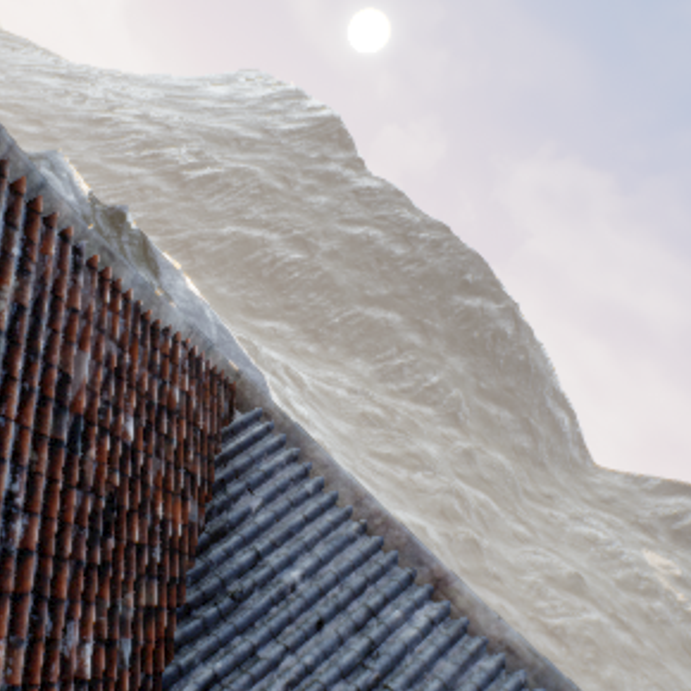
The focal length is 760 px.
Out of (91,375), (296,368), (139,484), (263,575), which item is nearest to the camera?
(91,375)

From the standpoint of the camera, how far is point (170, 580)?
19.1ft

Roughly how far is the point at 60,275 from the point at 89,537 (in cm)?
167

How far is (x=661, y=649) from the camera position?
74.5 metres

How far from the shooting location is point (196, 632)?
5858mm

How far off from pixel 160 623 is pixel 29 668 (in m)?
1.72

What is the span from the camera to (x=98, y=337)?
4.95 meters

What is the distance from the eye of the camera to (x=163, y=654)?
18.1ft

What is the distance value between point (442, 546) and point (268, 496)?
55.5 m

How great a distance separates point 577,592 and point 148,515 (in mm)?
73039

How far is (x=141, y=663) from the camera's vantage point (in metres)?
5.26

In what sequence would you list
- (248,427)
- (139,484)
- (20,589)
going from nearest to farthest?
(20,589) < (139,484) < (248,427)

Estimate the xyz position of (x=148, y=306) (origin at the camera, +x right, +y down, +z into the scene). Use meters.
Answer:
(-1.57, -0.31, 5.81)

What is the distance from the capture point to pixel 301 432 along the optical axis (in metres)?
7.50

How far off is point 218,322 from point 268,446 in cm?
1750

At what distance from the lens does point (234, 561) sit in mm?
6421

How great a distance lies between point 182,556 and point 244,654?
874 mm

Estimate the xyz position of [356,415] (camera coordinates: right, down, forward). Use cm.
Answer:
(48, 673, 7454)

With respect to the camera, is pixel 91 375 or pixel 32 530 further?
pixel 91 375

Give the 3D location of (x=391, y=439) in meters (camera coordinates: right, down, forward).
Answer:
(3.77, 8.81, 73.59)

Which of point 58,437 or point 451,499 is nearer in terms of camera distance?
point 58,437

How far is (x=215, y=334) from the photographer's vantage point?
942 inches
